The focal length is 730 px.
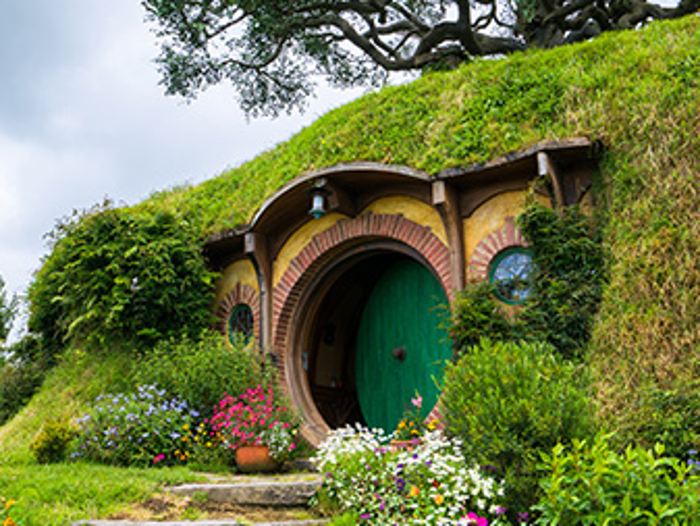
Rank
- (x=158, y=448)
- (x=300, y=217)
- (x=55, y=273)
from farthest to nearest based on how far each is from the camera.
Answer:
(x=55, y=273) > (x=300, y=217) > (x=158, y=448)

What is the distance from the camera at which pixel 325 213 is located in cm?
811

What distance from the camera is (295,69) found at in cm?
1559

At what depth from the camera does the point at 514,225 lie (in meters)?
6.99

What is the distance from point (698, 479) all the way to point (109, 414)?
5.58 meters

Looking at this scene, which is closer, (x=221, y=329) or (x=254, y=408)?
(x=254, y=408)

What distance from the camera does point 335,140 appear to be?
8.52m

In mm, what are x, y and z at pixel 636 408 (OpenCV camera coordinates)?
(2146, 1090, 5324)

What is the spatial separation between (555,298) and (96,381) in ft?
19.3

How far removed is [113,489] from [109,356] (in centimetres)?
481

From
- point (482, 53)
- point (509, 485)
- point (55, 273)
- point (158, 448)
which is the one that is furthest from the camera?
point (482, 53)

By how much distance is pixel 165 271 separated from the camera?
8.98m

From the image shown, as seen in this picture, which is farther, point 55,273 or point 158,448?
point 55,273

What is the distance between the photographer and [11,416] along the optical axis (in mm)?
11339

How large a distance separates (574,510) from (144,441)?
15.6 feet

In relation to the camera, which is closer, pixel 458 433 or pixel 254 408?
pixel 458 433

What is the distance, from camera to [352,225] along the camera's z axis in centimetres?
826

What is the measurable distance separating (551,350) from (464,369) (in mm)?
1047

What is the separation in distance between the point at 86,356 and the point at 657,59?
7814 mm

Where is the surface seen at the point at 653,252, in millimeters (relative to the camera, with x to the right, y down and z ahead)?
(2556, -82, 6014)

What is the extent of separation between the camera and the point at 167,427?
7.17 meters

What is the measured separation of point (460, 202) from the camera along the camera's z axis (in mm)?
7470

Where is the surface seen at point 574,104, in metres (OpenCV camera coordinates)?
(2.19, -1.53, 7.00)
